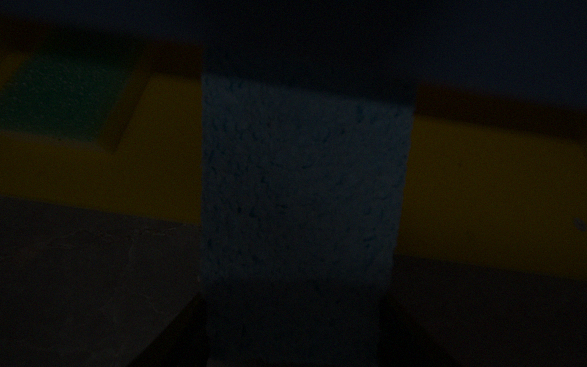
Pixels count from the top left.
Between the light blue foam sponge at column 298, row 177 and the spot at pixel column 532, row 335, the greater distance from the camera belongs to the spot at pixel column 532, row 335.
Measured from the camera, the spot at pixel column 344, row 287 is 7.6 centimeters away.
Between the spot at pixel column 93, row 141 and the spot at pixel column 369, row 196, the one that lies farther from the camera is the spot at pixel column 93, row 141.
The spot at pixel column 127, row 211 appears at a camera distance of 13.2 centimeters.
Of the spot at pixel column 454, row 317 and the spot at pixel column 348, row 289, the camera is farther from the spot at pixel column 454, row 317.
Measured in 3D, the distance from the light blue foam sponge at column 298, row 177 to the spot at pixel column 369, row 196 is 2.6 centimeters.
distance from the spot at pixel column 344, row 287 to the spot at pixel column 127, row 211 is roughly 13.7 centimeters
